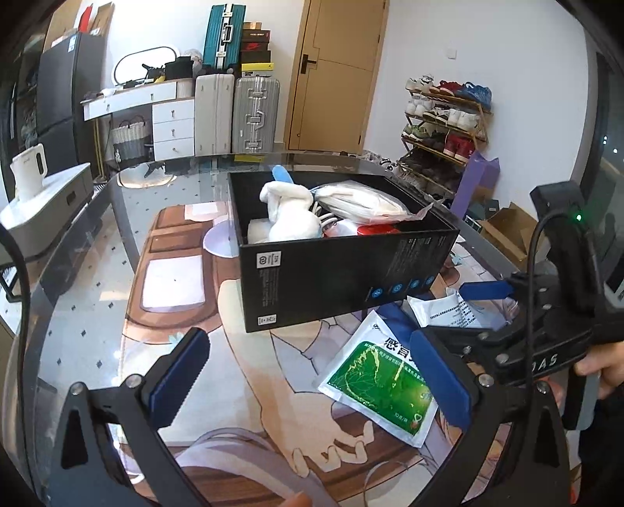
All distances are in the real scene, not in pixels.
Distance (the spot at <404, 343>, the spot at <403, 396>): 4.9 centimeters.
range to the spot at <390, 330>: 16.0 centimeters.
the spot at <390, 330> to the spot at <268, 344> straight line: 8.6 centimeters.
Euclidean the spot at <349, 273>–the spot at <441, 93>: 173.6 centimeters.
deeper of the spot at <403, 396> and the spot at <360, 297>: The spot at <360, 297>.
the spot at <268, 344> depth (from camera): 15.4 centimeters.
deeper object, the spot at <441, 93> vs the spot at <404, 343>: The spot at <441, 93>.
